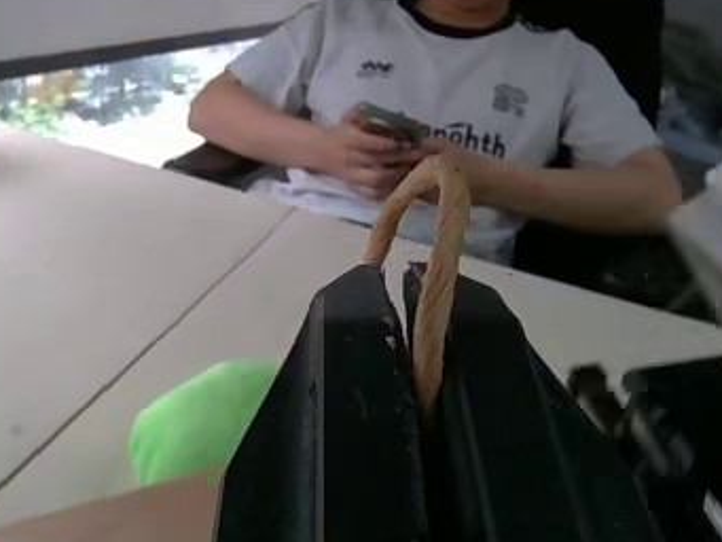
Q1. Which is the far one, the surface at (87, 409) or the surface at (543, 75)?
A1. surface at (543, 75)

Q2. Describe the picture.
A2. A black gripper holds a looped piece of tan rope over a pale table with a bright green object on it, while a person in a white t-shirt sits across from it holding a phone.

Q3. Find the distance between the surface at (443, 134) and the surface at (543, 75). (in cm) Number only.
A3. 15.2

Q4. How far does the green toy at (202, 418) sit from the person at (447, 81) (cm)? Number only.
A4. 80.3

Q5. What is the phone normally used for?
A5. calls, messages and browsing

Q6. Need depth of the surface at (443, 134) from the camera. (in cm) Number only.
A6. 108.1

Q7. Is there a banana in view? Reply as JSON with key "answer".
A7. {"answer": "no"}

